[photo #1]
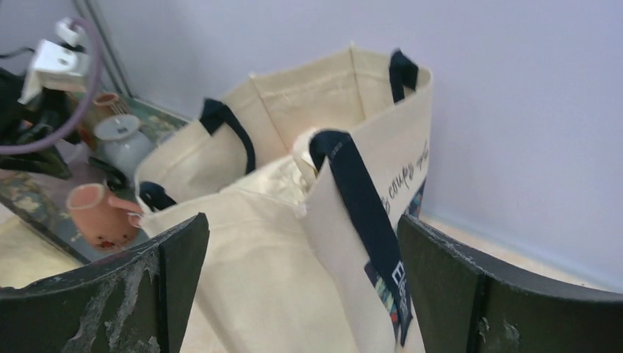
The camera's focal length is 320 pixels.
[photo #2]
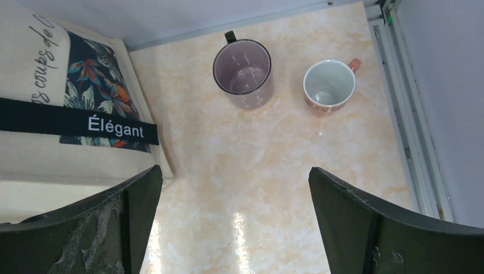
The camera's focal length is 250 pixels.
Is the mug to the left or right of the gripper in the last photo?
right
